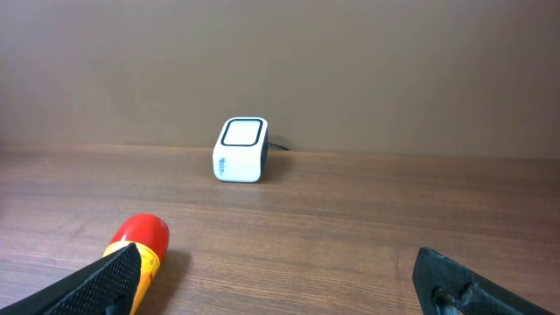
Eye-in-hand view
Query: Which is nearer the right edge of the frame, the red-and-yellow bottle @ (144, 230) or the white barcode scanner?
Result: The white barcode scanner
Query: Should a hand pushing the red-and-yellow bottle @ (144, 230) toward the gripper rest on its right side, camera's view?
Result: No
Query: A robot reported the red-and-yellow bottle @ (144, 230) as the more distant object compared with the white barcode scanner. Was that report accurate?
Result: No
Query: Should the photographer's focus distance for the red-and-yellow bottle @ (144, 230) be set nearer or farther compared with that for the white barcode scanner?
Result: Nearer
